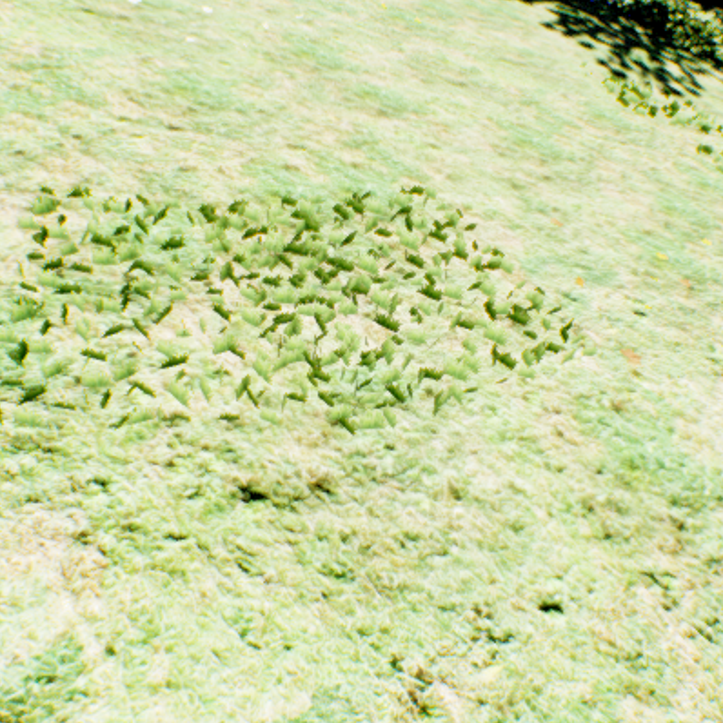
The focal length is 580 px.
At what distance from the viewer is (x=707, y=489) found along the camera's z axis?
8.37 feet

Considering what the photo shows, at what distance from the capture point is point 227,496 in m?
1.97

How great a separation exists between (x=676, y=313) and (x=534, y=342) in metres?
1.17

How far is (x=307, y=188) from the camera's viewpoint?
3.30 meters

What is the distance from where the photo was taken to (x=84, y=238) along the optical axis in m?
2.54

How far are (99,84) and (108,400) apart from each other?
2411mm

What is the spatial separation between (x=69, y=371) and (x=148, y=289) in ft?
1.65

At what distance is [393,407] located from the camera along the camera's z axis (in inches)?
94.3

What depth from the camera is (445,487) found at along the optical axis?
7.25 feet

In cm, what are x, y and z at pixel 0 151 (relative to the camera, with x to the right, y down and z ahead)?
(-177, -104, 281)

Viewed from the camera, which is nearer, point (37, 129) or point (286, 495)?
point (286, 495)

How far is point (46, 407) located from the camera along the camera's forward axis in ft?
6.58

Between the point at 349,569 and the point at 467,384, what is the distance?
1.02 metres

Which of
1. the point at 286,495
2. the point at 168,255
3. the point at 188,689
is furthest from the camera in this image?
the point at 168,255

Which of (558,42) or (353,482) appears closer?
(353,482)

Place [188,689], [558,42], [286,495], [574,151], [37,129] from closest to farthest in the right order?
[188,689] → [286,495] → [37,129] → [574,151] → [558,42]

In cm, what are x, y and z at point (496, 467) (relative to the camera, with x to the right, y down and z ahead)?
(54, 41, 233)

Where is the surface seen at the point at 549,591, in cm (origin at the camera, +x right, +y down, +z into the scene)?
(64, 77, 205)

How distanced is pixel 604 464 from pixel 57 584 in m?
2.05

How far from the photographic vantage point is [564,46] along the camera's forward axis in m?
7.02

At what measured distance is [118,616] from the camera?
167cm

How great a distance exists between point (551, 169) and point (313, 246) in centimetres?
239

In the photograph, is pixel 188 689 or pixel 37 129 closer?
pixel 188 689
